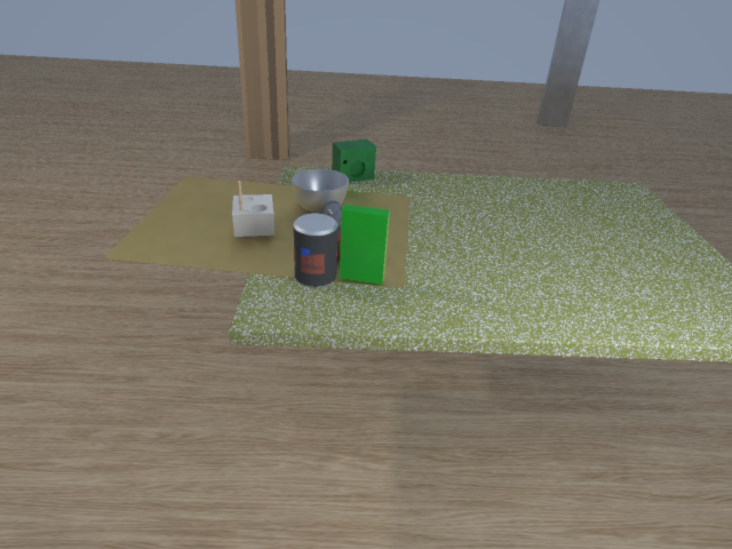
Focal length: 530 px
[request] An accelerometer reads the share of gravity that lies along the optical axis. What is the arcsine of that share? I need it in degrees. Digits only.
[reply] 33
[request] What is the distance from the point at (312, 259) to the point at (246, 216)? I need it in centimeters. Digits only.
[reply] 22.7
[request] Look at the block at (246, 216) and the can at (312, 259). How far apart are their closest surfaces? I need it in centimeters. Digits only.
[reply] 13.8
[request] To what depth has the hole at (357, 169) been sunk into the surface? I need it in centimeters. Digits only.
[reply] 1.6
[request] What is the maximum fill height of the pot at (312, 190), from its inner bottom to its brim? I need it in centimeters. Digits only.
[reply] 5.1
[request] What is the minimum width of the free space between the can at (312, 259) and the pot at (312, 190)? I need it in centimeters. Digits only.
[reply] 20.5
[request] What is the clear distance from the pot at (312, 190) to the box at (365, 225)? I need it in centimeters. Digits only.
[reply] 22.6
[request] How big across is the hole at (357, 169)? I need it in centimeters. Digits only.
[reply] 4.3
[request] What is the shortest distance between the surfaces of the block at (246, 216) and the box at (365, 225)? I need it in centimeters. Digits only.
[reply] 18.8
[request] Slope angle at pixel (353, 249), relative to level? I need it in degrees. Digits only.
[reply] 90
